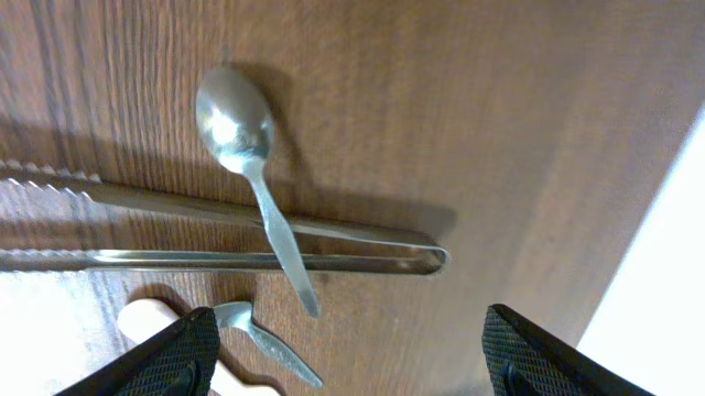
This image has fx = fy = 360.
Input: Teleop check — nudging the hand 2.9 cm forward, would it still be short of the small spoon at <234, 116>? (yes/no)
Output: yes
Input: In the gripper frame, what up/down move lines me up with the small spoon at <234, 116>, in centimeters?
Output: Go 3.9 cm up.
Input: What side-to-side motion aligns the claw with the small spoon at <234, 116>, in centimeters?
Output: Roughly 4.8 cm left.
